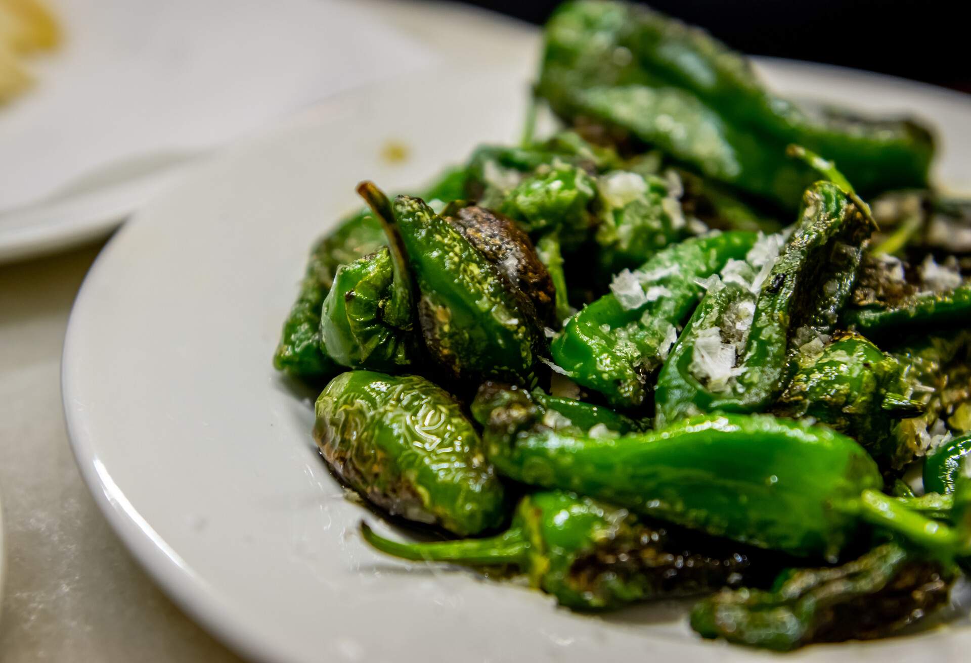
Is the pepper stem located at (x=456, y=549) in excess of 30 centimeters from the lens? (Y/N)
=> N
how far away is the blistered pepper located at (x=588, y=552) from the camera in this shot
Measure in cm.
=> The depth is 18.1 centimeters.
How far does the camera sit from the curved pepper located at (x=707, y=475)? Measure in cm.
=> Roughly 18.6 centimeters.
Looking at this photo, what's the depth of point (x=172, y=549)? Measure in cm.
=> The camera is 18.0 centimeters from point (x=172, y=549).
depth check: point (x=605, y=319) beyond point (x=212, y=555)? (Y/N)
=> Y
Quick one: depth of point (x=542, y=560)? Measure in cm.
=> Roughly 18.3 centimeters.
